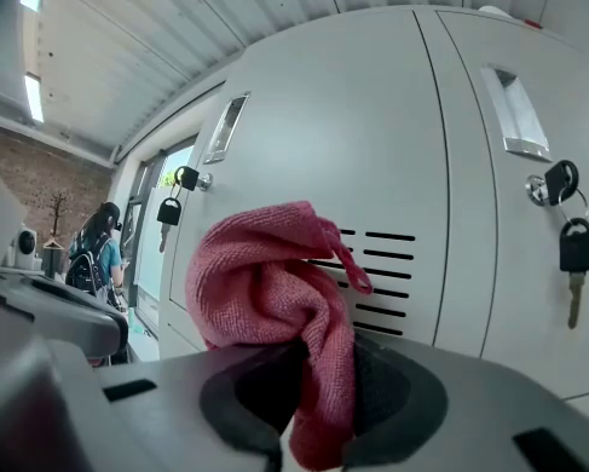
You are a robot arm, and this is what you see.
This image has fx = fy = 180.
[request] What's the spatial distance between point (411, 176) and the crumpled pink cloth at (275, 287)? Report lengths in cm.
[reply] Close to 10 cm.
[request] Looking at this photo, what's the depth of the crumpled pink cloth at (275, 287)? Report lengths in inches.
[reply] 3 in, roughly.
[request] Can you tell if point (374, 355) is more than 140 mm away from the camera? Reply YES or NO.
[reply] NO
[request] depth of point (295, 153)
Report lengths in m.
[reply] Depth: 0.14 m.
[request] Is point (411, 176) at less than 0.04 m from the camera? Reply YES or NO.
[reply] NO
